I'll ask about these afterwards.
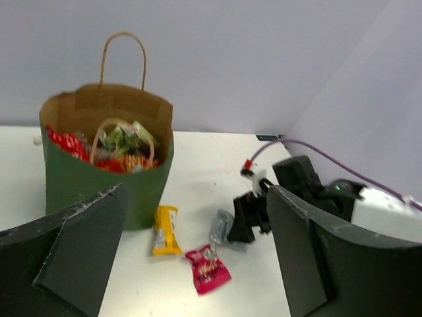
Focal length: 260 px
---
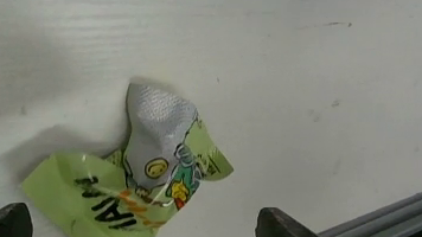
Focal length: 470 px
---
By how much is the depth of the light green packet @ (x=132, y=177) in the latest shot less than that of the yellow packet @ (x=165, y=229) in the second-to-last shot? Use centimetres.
35.8 centimetres
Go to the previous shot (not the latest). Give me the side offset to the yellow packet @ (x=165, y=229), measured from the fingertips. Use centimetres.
Left: 8.3 centimetres
